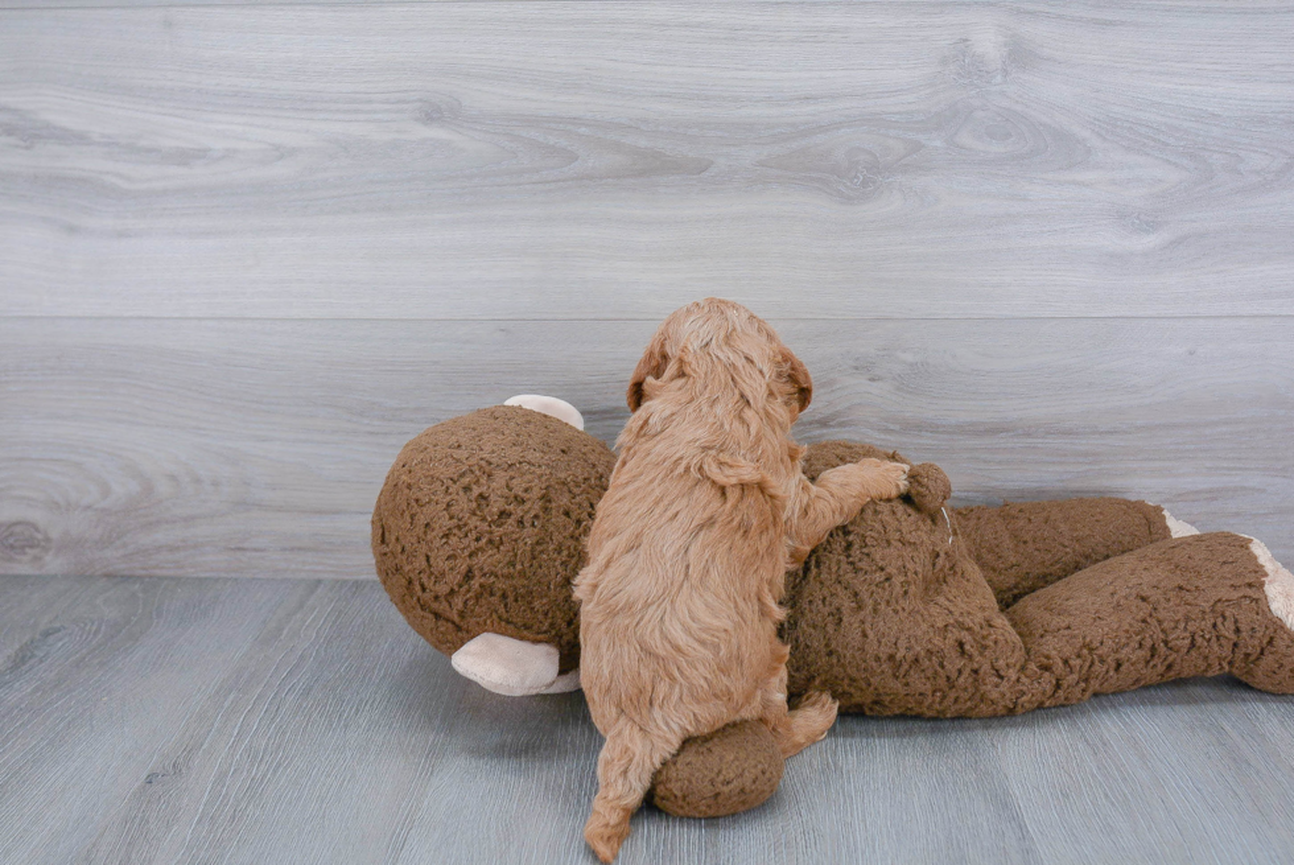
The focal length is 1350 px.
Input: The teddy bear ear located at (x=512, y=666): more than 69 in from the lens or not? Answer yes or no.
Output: no
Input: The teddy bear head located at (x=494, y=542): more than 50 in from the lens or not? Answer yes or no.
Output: no
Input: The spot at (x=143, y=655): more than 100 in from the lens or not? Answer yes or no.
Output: no
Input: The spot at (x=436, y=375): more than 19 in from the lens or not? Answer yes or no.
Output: yes
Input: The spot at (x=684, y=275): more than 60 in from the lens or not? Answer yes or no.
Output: no
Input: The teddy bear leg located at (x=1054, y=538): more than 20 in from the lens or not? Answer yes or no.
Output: yes
